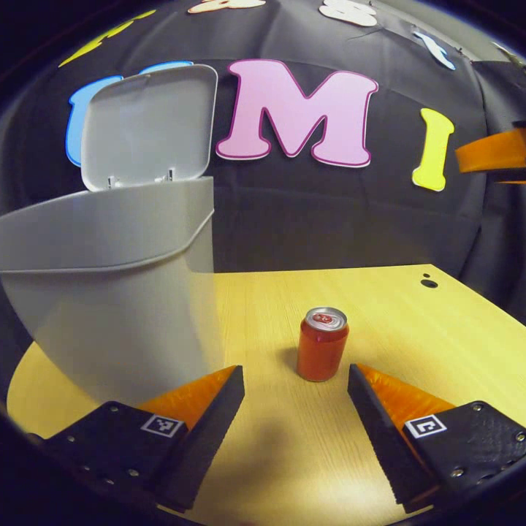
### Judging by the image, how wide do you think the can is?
6.0 cm

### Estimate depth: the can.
27.6 cm

